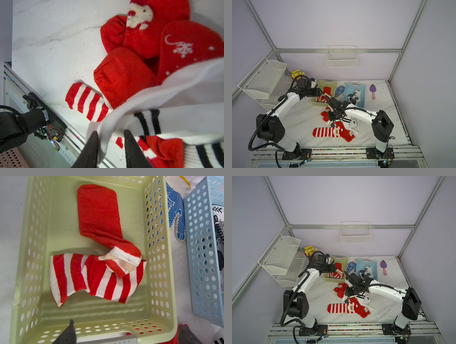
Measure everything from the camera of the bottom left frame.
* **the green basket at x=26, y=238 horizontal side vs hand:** left
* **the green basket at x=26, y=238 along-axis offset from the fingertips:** 10.0 centimeters
